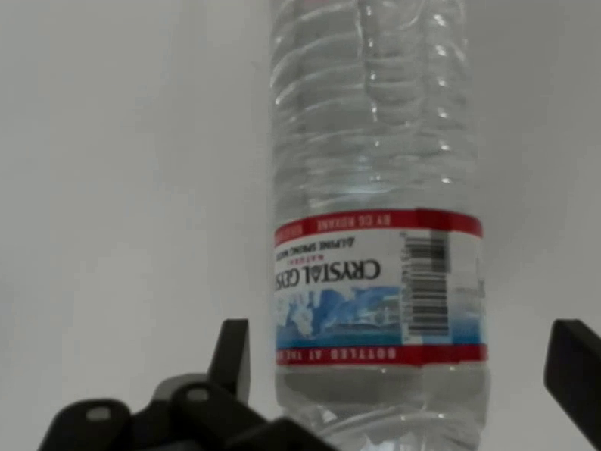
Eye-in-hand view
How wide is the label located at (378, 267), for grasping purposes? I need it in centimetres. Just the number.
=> 4.1
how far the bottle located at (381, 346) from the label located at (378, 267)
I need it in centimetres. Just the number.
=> 2.0
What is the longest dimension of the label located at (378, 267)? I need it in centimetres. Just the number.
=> 5.8
